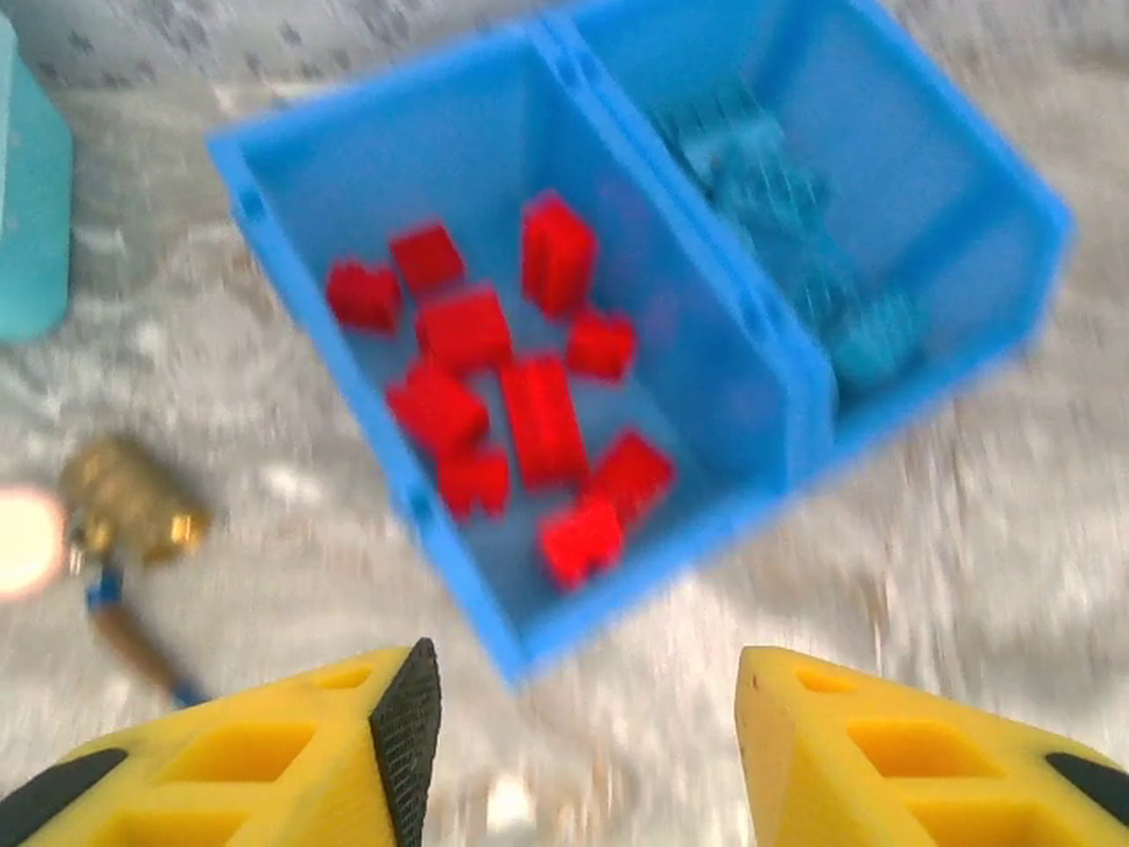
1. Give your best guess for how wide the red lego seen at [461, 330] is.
Roughly 4.3cm.
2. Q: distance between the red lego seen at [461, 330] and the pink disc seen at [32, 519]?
Roughly 20.7cm.
